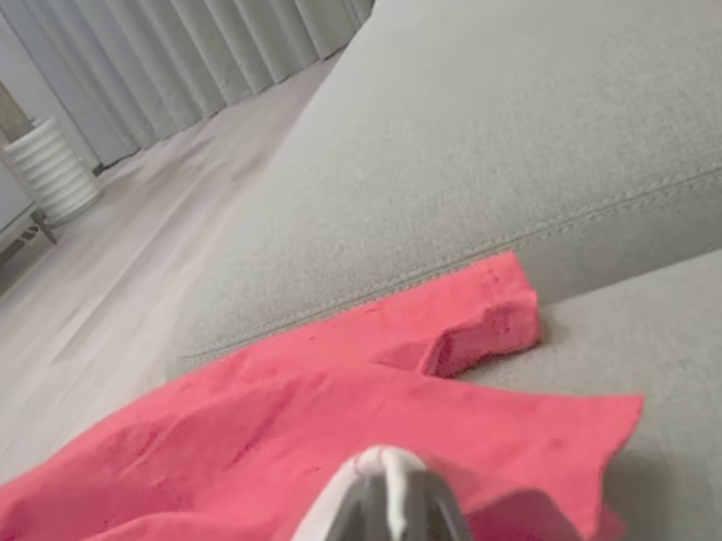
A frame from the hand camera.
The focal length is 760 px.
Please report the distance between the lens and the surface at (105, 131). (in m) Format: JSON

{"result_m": 4.169}

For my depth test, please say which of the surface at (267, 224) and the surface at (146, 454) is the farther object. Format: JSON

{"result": "surface at (267, 224)"}

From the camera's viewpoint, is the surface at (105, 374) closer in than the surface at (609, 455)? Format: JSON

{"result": false}

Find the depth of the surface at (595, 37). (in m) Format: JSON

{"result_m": 0.620}

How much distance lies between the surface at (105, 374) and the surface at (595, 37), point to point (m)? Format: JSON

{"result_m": 1.299}

